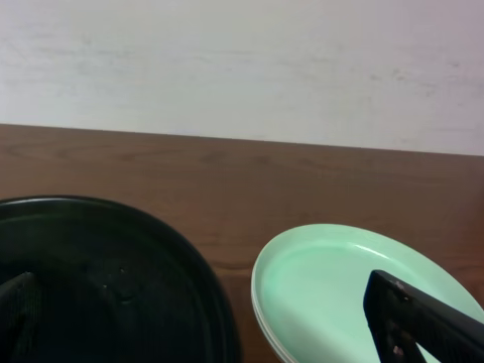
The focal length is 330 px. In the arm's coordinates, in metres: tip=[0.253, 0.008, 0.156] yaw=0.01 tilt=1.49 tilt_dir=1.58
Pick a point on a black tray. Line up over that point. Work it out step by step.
Black tray: at (135, 306)
Going straight down, the gripper lands: below the image
Error right in the image ≈ -0.050 m
Error up in the image ≈ 0.129 m
Image right, in the arm's axes = (cos(yaw), sin(yaw)) = (cos(0.01), sin(0.01)) = (1.000, 0.010)
Image up, in the arm's axes = (-sin(yaw), cos(yaw)) = (-0.010, 1.000)
Move = error right × image right + error up × image up = -0.050 × (1.000, 0.010) + 0.129 × (-0.010, 1.000) = (-0.051, 0.129) m
Goal = tip + move = (0.253, 0.008) + (-0.051, 0.129) = (0.202, 0.137) m
Distance to move = √((-0.051)² + 0.129²) = 0.139 m
Lined up already (within 0.02 m)? 0.139 ≥ 0.02, so no
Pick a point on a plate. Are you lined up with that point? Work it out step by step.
Plate: at (319, 258)
Going straight down, the gripper lands: below the image
Error right in the image ≈ 0.128 m
Error up in the image ≈ 0.189 m
Image right, in the arm's axes = (cos(yaw), sin(yaw)) = (cos(0.01), sin(0.01)) = (1.000, 0.010)
Image up, in the arm's axes = (-sin(yaw), cos(yaw)) = (-0.010, 1.000)
Move = error right × image right + error up × image up = 0.128 × (1.000, 0.010) + 0.189 × (-0.010, 1.000) = (0.126, 0.190) m
Goal = tip + move = (0.253, 0.008) + (0.126, 0.190) = (0.379, 0.198) m
Distance to move = √(0.126² + 0.190²) = 0.228 m
Lined up (within 0.02 m)? 0.228 ≥ 0.02, so no
